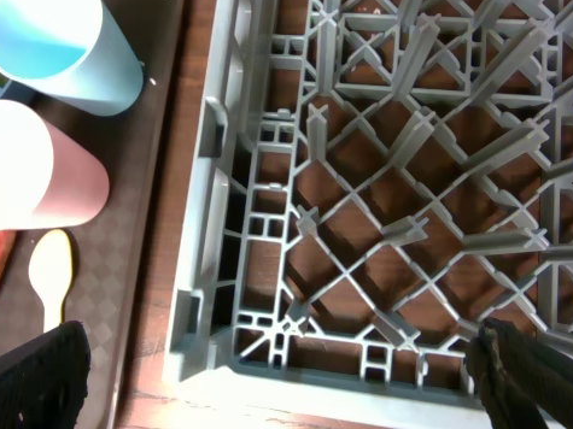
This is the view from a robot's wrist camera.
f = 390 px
Is the pale yellow spoon located at the right of the gripper, in this picture?
A: Yes
B: No
B: No
If the gripper moves 100 mm in the direction it points, is it still short of the pale yellow spoon, or not?
A: Yes
B: No
A: Yes
